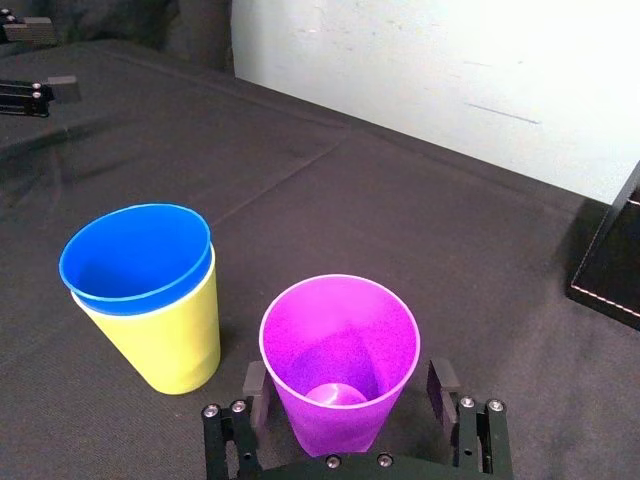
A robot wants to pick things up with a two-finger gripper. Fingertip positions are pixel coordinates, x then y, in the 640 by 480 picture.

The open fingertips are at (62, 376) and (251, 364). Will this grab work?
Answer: No

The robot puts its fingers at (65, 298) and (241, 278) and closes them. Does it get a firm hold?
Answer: Yes

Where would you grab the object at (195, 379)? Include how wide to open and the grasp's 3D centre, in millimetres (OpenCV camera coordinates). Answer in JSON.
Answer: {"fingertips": [[59, 325], [236, 259]], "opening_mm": 85, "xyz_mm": [-84, 22, 194]}

